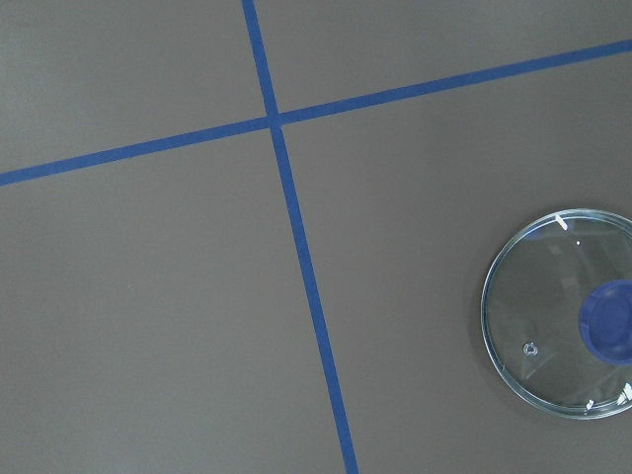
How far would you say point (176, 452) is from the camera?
0.38 m

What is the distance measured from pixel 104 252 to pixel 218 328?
115 mm

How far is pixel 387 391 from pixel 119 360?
0.738ft

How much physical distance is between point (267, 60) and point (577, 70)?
0.876 feet

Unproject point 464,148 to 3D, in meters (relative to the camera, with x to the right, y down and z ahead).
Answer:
(0.127, -0.077, 0.391)

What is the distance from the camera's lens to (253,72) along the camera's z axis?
0.39 m

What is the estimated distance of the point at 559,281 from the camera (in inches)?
15.35

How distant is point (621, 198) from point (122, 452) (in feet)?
1.55

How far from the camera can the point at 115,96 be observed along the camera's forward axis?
38.6cm

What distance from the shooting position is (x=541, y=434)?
38.8 centimetres

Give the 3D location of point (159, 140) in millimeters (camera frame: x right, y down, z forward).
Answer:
(-132, -83, 386)

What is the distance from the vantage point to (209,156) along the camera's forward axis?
0.39 m

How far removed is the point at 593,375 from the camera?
389 millimetres

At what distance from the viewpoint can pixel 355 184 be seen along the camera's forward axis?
389mm

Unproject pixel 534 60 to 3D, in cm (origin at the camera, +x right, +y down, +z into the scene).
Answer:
(18.8, -15.4, 39.4)

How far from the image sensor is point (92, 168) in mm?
384

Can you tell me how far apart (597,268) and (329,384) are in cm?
25.0

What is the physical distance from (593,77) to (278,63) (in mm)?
272
